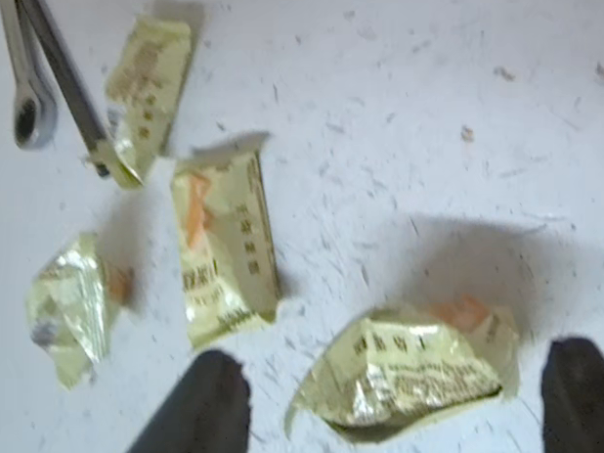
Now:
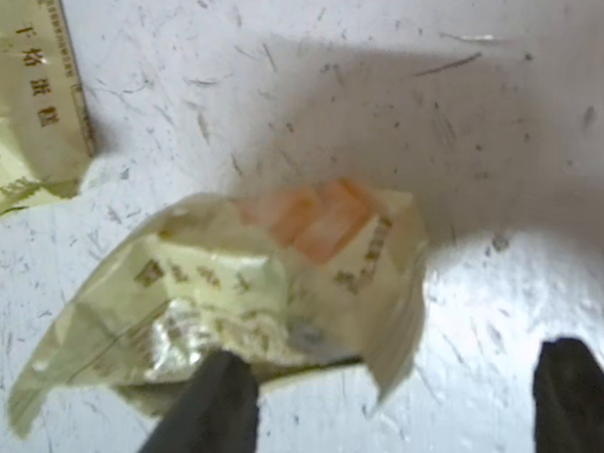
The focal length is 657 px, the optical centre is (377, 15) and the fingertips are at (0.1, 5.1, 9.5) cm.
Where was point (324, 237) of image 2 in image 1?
[465, 322]
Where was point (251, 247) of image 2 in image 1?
[428, 322]
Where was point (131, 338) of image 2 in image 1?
[345, 388]
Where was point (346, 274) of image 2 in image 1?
[476, 339]
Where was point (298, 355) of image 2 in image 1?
[448, 395]
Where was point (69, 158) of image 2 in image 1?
[266, 297]
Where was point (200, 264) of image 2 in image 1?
[396, 335]
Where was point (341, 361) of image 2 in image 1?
[474, 389]
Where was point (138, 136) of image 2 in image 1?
[314, 283]
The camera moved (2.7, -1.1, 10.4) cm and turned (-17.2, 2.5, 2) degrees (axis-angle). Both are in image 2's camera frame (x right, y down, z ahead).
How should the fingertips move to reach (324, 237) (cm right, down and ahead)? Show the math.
Match in image 1: (465, 322)
Lens distortion: small, but non-square pixels can throw off triangulation
Depth ≈ 10.1 cm
Right of the camera ≈ -0.8 cm
Down from the camera ≈ 3.2 cm
Offset = (right, down, depth) - fingertips = (-0.8, 3.2, 10.1) - (0.1, 5.1, 9.5) = (-0.9, -1.9, 0.6) cm
Between the fingers? maybe
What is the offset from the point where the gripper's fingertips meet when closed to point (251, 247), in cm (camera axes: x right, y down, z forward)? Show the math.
Match in image 1: (428, 322)
Lens distortion: small
With the camera's turn undone = (428, 322) rotated by (17.2, -2.5, -2) degrees = (402, 104)
Parallax in x = 402 - 251 = 151 px
Pixels from centre = 402 - 377 = 25 px
Depth = (focal length * move right - pixels from centre * move ahead) / parallax = (657 * 2.7 - 25 * 10.4) / 151 = (1773.9 - 260) / 151 = 1513.9 / 151 = 10.0 cm
Right of the camera ≈ -1.9 cm
Down from the camera ≈ 3.3 cm
Offset = (right, down, depth) - fingertips = (-1.9, 3.3, 10.0) - (0.1, 5.1, 9.5) = (-2.0, -1.8, 0.5) cm
Between the fingers? maybe
